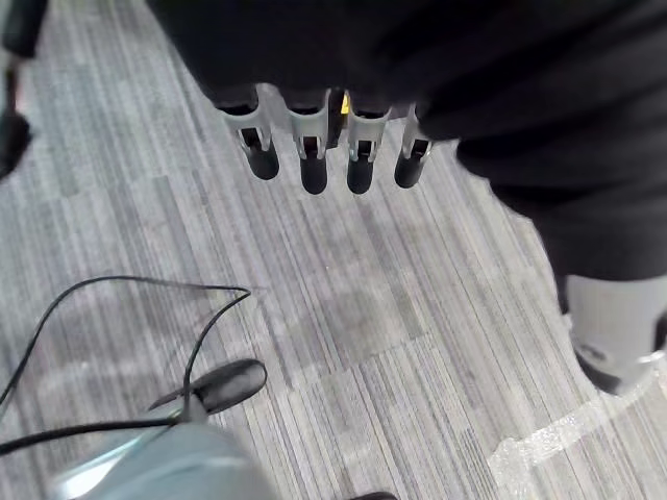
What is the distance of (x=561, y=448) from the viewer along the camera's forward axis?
678mm

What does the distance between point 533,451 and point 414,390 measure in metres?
0.285

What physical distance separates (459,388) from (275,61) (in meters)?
0.697

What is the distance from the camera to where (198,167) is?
637 millimetres

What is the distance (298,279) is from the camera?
2.058ft

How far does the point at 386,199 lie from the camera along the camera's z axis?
71.4cm

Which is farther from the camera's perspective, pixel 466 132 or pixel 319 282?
pixel 319 282

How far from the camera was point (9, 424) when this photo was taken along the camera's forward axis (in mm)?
498

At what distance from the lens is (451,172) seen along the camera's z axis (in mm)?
772

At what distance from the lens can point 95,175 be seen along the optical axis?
0.605m

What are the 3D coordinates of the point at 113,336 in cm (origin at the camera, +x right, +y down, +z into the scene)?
(-38.7, 11.6, 55.3)

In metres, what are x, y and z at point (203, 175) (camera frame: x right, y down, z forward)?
(-0.269, -0.181, 0.636)

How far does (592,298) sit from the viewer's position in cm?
6.9

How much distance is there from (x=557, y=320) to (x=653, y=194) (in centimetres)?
80.5

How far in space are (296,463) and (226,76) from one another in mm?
614

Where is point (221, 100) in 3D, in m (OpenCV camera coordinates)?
(-0.035, -0.049, 0.096)

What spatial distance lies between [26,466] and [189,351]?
273 mm

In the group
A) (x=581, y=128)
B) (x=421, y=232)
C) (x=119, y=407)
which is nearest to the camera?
(x=581, y=128)

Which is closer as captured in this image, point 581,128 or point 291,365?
point 581,128

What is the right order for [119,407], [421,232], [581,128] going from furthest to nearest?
[421,232], [119,407], [581,128]

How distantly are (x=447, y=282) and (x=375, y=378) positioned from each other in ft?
0.843

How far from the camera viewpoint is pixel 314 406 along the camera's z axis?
0.583 meters

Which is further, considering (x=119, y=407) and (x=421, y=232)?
(x=421, y=232)
